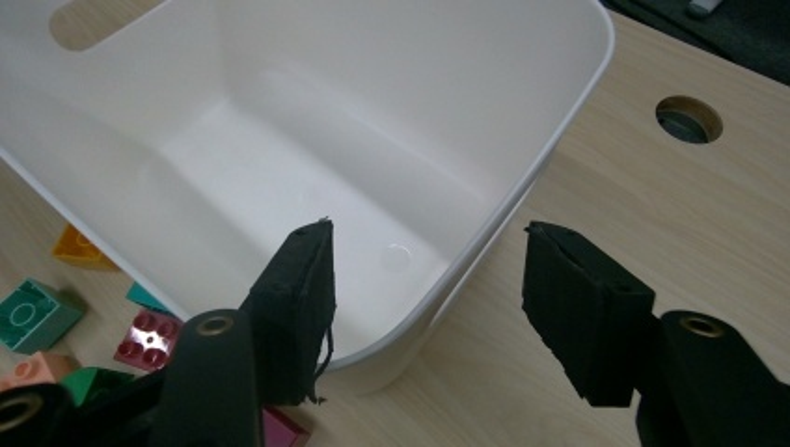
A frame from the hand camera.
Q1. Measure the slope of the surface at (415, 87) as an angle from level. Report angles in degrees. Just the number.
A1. 81

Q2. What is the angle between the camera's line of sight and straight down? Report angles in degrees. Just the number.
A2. 28

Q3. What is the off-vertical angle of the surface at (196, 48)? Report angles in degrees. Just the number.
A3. 3

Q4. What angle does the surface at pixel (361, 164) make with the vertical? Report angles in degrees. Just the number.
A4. 87

